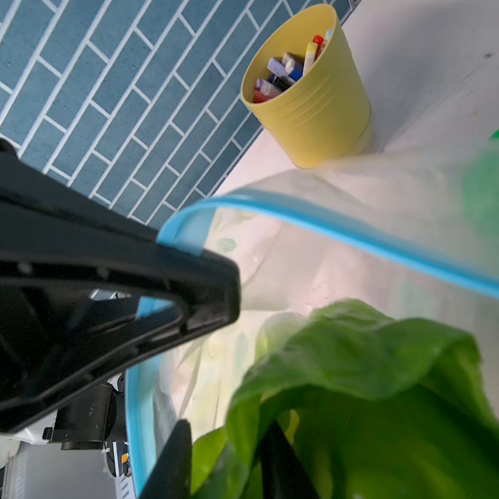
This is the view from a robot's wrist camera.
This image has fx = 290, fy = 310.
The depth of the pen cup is thirty-one centimetres.
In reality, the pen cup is eleven centimetres wide.
